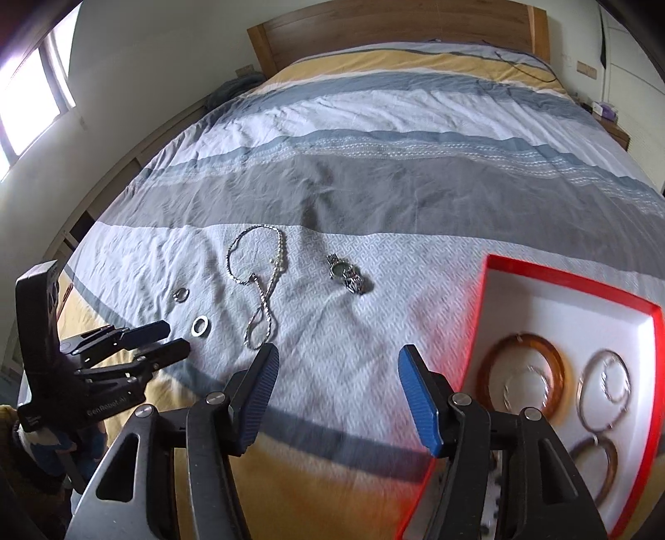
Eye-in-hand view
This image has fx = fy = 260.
What distance separates the spot at pixel (x=449, y=121) from the camera? Round it.

15 in

Which object, the spot at pixel (x=355, y=475) or the spot at pixel (x=446, y=254), has more distance to the camera?

The spot at pixel (x=446, y=254)

Which one is more in the foreground, the spot at pixel (x=348, y=178) or the spot at pixel (x=404, y=205)?

The spot at pixel (x=404, y=205)

Range to the spot at pixel (x=343, y=262)? Round it.

9 in

How far away does the spot at pixel (x=444, y=180) sit from the point where this was shot? Round it.

11 in

